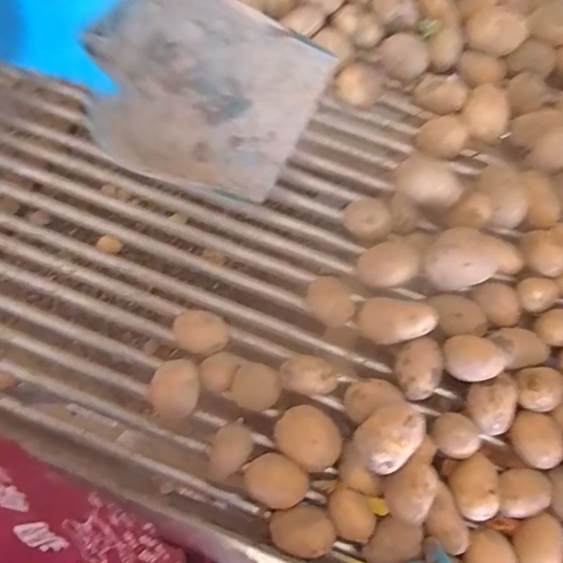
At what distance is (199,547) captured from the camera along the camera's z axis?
1.515 ft

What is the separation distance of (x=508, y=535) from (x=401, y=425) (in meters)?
0.200

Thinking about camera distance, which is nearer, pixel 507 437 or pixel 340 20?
pixel 507 437

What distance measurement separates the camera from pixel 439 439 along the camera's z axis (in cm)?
52.5

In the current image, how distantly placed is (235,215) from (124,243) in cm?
15.4

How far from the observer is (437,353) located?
1.768 ft

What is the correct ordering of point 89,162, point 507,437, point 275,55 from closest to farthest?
point 275,55 → point 507,437 → point 89,162

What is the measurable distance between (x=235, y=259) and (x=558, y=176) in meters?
0.464

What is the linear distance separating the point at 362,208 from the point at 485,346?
22.1 cm

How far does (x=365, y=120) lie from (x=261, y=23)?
0.295 metres

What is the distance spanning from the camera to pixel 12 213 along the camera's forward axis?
0.640 meters

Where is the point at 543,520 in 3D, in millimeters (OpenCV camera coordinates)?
(293, 267, 517)

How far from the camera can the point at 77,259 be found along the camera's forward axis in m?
0.600

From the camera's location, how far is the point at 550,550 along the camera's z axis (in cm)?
49.6

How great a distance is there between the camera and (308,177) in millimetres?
641

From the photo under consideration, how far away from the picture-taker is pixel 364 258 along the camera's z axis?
0.599 m

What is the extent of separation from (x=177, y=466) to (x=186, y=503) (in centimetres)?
4.6

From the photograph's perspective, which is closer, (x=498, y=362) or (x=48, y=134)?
(x=498, y=362)

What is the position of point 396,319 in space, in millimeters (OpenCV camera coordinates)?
(138, 46, 553)

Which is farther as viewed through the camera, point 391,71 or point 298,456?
point 391,71

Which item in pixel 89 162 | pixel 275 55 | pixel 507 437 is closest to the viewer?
pixel 275 55

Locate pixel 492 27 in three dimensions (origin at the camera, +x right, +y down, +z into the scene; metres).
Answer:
(0.292, -0.352, 0.640)

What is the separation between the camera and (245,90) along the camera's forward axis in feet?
1.622
